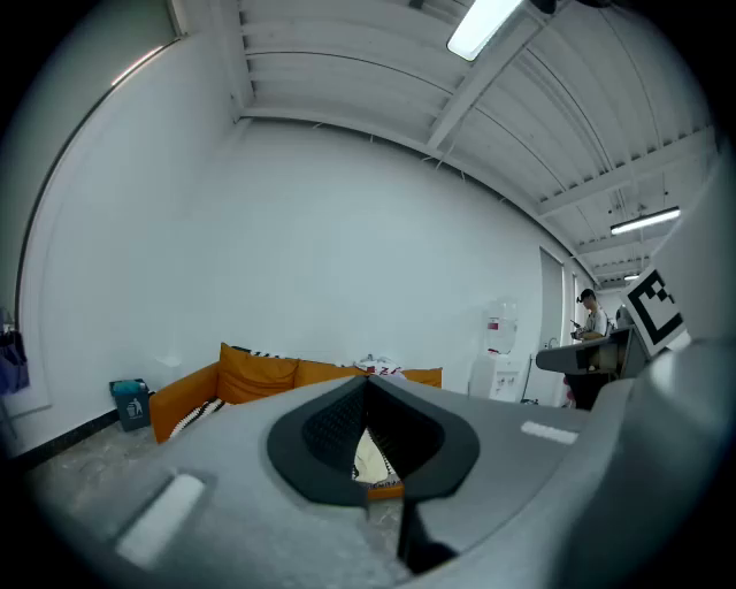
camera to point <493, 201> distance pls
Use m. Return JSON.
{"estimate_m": 1.69}
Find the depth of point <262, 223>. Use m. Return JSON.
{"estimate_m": 1.16}
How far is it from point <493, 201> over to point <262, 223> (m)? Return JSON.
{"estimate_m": 2.50}
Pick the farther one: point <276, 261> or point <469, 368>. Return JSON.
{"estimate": "point <469, 368>"}
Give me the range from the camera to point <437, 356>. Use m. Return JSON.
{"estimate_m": 1.34}
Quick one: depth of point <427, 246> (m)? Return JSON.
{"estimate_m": 1.42}
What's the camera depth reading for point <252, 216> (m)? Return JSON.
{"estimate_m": 1.15}
